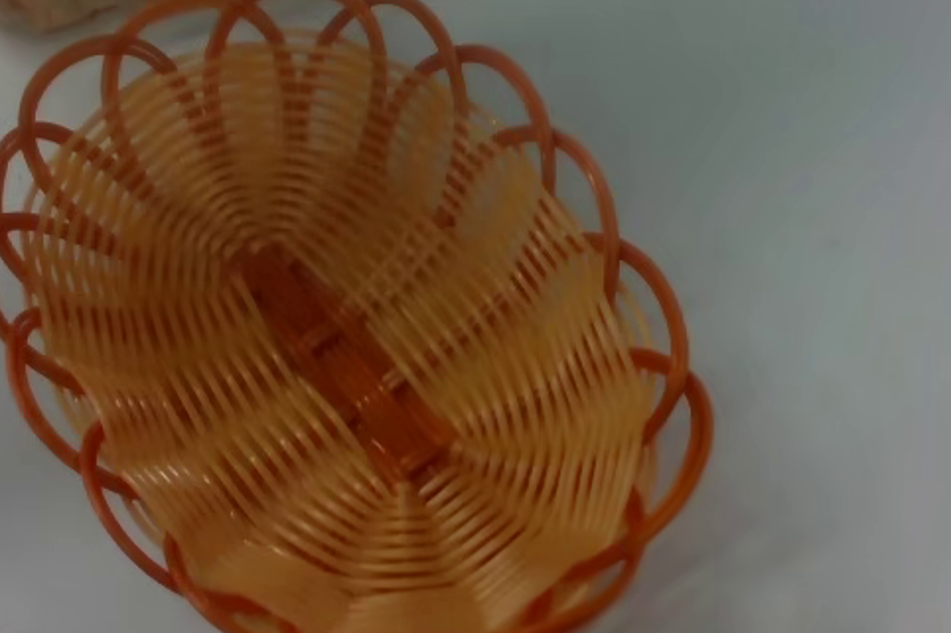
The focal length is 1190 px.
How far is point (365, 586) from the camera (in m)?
0.238
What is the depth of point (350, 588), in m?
0.238
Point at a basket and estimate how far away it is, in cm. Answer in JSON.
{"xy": [365, 391], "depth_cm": 26.8}
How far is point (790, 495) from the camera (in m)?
0.252
